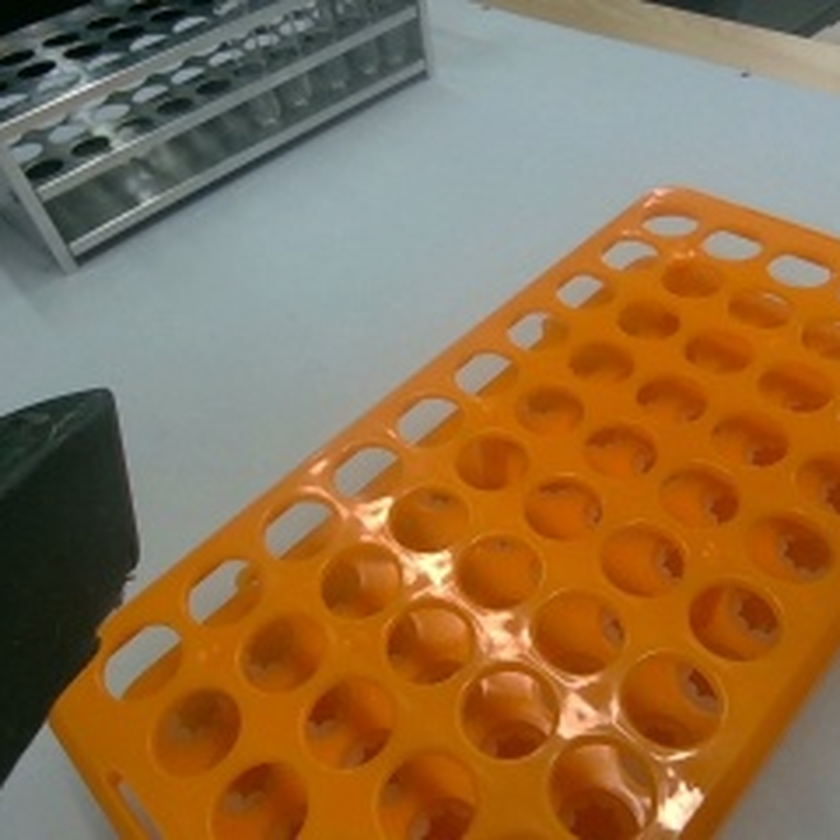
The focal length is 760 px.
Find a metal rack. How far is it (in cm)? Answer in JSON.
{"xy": [124, 99], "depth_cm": 36.4}
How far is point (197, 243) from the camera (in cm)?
36.5
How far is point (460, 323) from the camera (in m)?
0.303
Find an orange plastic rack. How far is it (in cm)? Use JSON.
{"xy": [495, 638], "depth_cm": 15.9}
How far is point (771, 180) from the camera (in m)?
0.343
